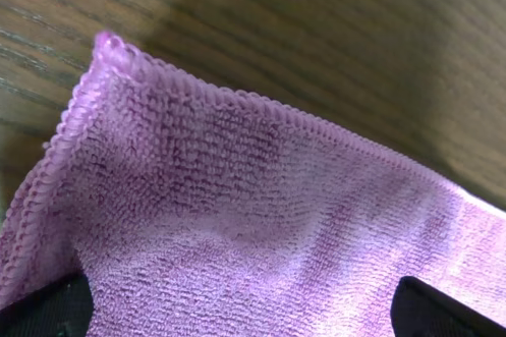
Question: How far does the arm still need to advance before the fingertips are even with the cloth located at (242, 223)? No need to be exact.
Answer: 2 centimeters

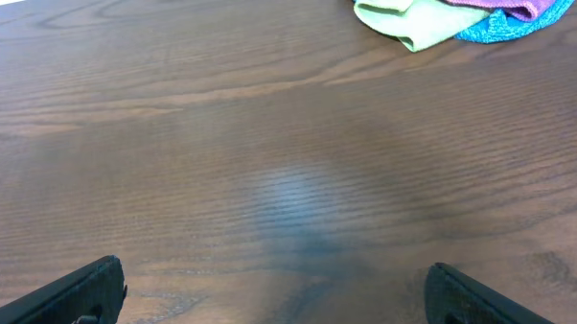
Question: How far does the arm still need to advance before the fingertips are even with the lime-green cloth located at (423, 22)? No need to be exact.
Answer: 26 centimeters

